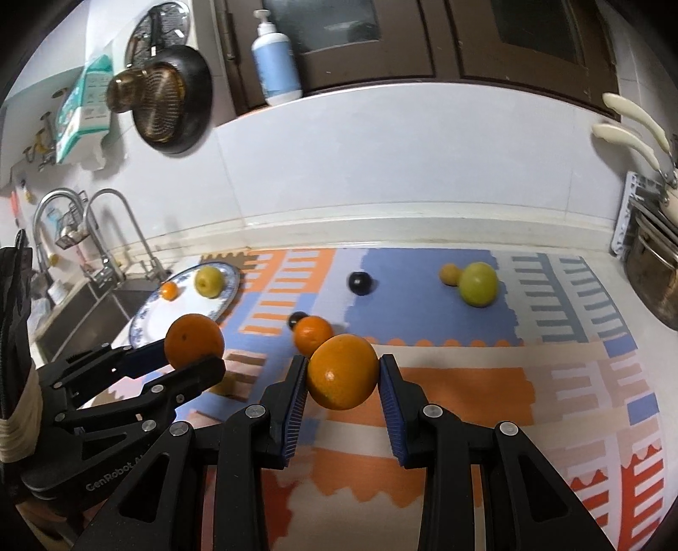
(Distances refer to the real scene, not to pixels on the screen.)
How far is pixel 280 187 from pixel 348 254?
16.6 centimetres

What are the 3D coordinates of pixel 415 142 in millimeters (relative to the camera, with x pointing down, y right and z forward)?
(-212, 103, 317)

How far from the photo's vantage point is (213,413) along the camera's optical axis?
21.7cm

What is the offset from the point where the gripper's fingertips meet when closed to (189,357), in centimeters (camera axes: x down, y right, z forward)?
(0.4, -9.7, 1.0)

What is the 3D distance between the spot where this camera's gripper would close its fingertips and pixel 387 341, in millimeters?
139

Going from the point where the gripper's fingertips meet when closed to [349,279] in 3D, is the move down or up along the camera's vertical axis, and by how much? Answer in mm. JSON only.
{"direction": "up", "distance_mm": 52}

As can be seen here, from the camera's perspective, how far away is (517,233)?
0.345m

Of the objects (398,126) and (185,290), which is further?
(185,290)

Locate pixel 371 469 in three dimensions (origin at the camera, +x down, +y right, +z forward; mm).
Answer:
(133, 21, 162)

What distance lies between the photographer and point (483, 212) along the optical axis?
1.154 ft

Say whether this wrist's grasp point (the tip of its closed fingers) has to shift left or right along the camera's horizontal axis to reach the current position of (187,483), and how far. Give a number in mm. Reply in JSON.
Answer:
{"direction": "left", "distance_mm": 42}

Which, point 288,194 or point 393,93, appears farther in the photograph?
point 288,194

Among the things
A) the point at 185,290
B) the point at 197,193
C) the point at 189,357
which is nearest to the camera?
the point at 189,357

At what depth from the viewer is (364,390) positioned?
10.8 cm

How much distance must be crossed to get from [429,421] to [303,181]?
40.3cm

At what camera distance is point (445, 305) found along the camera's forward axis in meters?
0.283

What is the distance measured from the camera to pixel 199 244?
1.688 feet

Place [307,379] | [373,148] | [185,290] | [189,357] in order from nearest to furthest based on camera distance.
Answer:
[307,379] < [189,357] < [373,148] < [185,290]

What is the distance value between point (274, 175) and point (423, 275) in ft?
0.947

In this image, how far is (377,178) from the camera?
0.369 meters

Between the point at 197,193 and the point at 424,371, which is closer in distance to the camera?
the point at 424,371

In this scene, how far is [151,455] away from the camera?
4.8 cm

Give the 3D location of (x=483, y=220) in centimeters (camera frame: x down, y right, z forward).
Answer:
(-11.0, 21.6, 35.1)

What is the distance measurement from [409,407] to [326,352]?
0.047 metres

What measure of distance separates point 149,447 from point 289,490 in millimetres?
131

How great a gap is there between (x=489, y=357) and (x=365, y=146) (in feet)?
1.048

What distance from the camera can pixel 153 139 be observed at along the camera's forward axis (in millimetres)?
334
